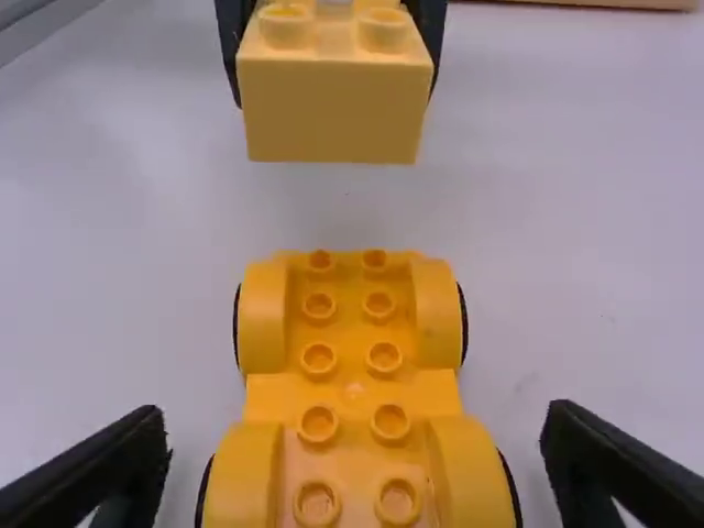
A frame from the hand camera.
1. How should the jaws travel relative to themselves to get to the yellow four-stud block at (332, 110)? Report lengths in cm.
left by 0.4 centimetres, up by 6.5 centimetres, forward by 0.9 centimetres
